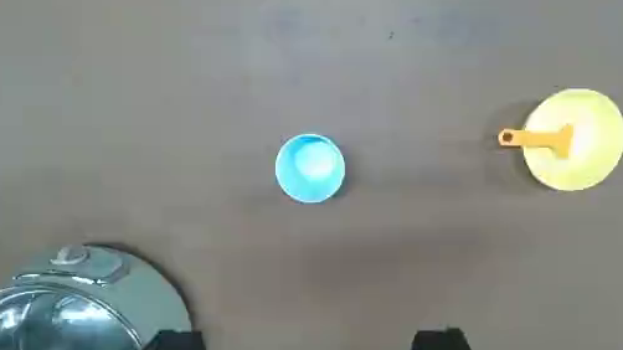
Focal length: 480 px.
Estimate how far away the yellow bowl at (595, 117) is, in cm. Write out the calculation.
True size: about 11.8 cm
Edges: (573, 89), (573, 190)
Size in pixels = 190 - 89 = 101 px
Depth = focal length * true size / size in pixels = 480 * 11.8 / 101 = 56.1 cm
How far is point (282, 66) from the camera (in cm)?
58.5
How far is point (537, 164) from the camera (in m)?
0.581
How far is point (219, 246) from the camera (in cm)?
63.6
